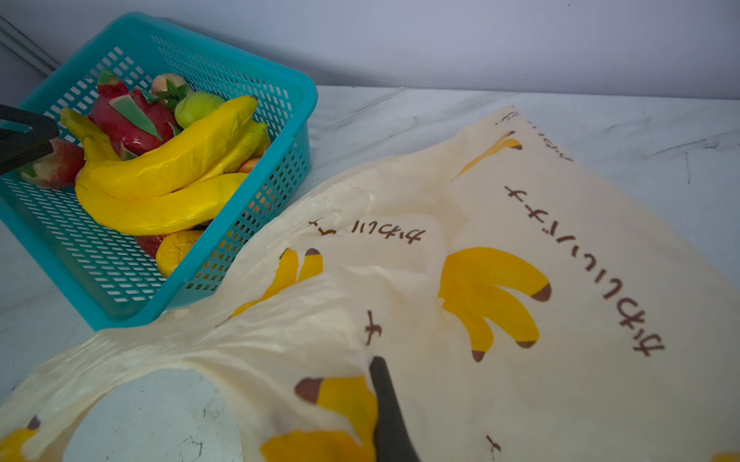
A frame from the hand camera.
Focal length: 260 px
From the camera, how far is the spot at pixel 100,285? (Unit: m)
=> Roughly 0.22m
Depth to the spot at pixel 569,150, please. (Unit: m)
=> Roughly 0.30m
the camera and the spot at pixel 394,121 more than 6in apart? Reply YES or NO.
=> YES
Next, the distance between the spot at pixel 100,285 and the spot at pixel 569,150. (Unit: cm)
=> Roughly 48cm
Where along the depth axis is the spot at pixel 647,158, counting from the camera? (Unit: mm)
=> Roughly 280mm
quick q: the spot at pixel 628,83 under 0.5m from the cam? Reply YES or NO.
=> YES
